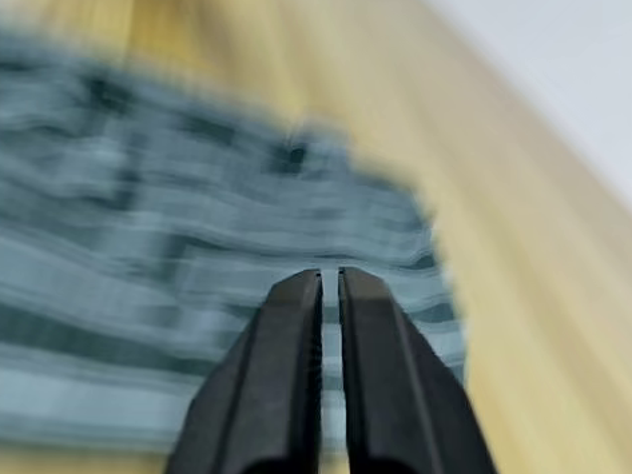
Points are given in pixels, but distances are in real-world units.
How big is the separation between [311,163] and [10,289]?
0.170m

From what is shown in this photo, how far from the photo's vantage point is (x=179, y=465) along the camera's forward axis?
5.6 centimetres

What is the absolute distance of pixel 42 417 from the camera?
0.129 m

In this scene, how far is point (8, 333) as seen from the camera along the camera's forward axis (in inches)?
5.39

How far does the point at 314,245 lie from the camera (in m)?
0.225

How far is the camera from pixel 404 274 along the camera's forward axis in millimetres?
240

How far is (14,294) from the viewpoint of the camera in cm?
14.4

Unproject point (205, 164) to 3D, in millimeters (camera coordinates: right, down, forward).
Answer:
(-60, -40, 227)

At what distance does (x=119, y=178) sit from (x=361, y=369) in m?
0.173

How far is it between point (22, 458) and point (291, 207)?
15.5cm

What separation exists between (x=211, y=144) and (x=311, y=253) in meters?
0.087

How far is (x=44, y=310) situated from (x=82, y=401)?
0.034 metres

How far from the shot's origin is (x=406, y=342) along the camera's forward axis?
0.067m

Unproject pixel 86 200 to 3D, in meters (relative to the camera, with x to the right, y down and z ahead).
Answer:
(-0.097, -0.015, 0.181)

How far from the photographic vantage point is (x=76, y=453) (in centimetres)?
12.8

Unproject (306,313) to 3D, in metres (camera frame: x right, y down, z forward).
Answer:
(-0.002, 0.014, 0.075)

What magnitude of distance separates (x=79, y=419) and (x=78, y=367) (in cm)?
1.6

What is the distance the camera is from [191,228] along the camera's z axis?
7.73 inches
